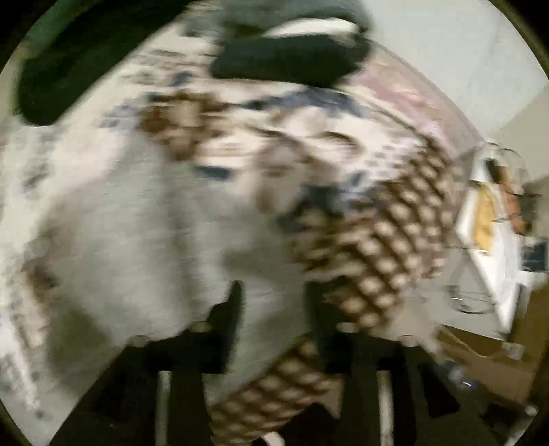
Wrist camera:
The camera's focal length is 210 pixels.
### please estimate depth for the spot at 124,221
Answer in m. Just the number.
0.151

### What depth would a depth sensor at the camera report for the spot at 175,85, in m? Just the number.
0.183

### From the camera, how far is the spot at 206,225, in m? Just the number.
0.155

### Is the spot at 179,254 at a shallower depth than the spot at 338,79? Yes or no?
Yes

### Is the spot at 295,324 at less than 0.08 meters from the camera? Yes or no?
No

